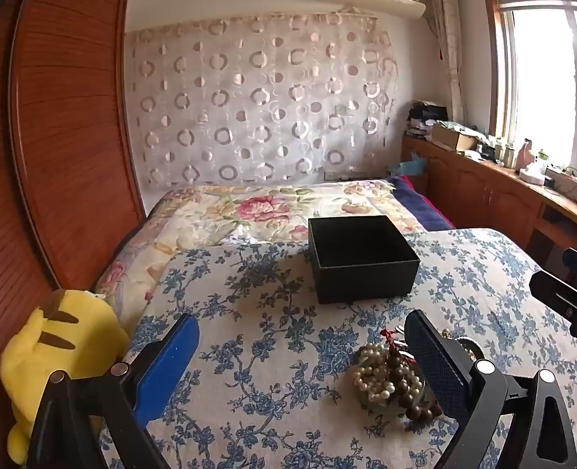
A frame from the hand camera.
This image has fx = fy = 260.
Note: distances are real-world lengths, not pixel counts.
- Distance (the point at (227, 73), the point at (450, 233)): 1.99m.
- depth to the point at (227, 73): 1.72m.
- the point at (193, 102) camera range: 1.79m.
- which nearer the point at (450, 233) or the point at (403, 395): The point at (403, 395).
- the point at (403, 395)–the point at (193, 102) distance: 2.21m.
